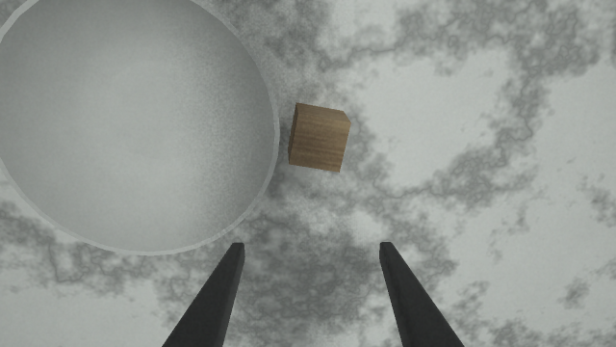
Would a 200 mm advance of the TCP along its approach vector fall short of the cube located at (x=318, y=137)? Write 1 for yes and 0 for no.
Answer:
0
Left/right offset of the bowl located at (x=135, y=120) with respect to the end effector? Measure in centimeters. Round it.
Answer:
12 cm left
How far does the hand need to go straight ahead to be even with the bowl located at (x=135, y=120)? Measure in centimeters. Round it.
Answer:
14 cm
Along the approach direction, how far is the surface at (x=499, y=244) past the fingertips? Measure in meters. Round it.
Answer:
0.16 m
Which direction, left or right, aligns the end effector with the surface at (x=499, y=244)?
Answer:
right
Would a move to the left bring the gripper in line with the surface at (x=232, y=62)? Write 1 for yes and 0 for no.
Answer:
1
